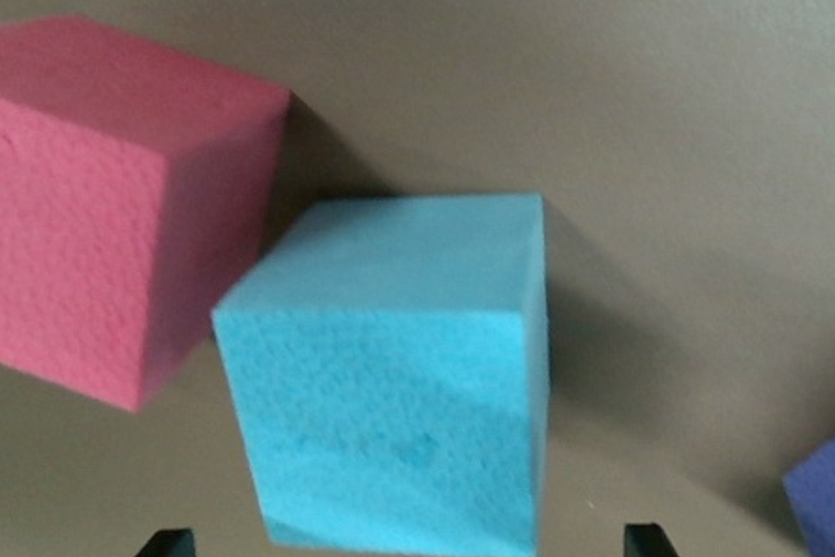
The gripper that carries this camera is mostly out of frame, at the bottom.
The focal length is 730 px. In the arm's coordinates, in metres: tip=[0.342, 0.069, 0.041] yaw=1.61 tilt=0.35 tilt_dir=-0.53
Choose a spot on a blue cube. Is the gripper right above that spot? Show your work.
Blue cube: at (383, 342)
Going straight down, the gripper lands at: (451, 416)
Gap right in the image ≈ 0.001 m
Gap up in the image ≈ 0.058 m
Image right, in the arm's axes = (cos(yaw), sin(yaw)) = (cos(1.61), sin(1.61)) = (-0.039, 0.999)
Image up, in the arm's axes = (-sin(yaw), cos(yaw)) = (-0.999, -0.039)
Move = gap right × image right + gap up × image up = 0.001 × (-0.039, 0.999) + 0.058 × (-0.999, -0.039) = (-0.058, -0.001) m
New position = tip + move = (0.342, 0.069) + (-0.058, -0.001) = (0.284, 0.068) m
Length of the move = √((-0.058)² + (-0.001)²) = 0.058 m
Lined up (within 0.02 m)? 0.058 ≥ 0.02, so no
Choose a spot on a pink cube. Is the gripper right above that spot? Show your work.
Pink cube: at (70, 173)
Going straight down, the gripper lands at: (451, 416)
Gap right in the image ≈ -0.056 m
Gap up in the image ≈ 0.086 m
Image right, in the arm's axes = (cos(yaw), sin(yaw)) = (cos(1.61), sin(1.61)) = (-0.039, 0.999)
Image up, in the arm's axes = (-sin(yaw), cos(yaw)) = (-0.999, -0.039)
Move = gap right × image right + gap up × image up = -0.056 × (-0.039, 0.999) + 0.086 × (-0.999, -0.039) = (-0.084, -0.059) m
New position = tip + move = (0.342, 0.069) + (-0.084, -0.059) = (0.258, 0.010) m
Length of the move = √((-0.084)² + (-0.059)²) = 0.103 m
Lined up (within 0.02 m)? 0.103 ≥ 0.02, so no
